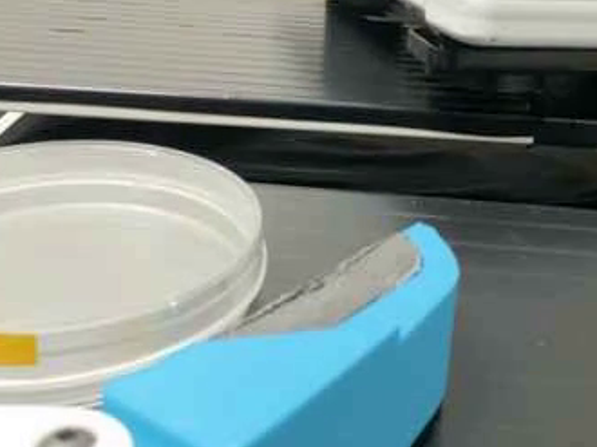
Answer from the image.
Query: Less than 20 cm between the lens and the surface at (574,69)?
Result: no
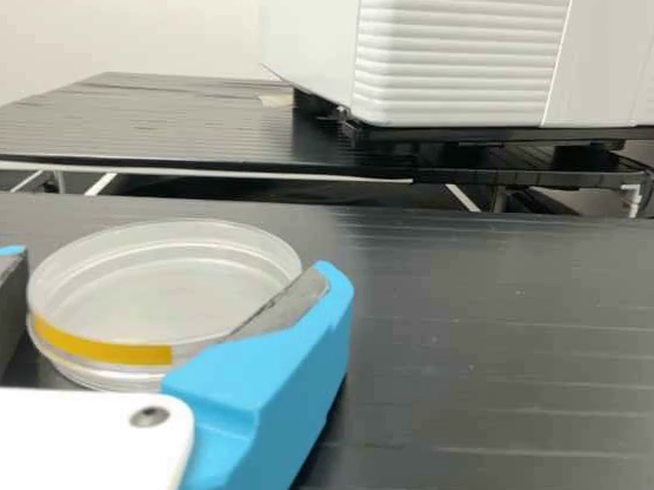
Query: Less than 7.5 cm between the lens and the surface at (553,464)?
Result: no
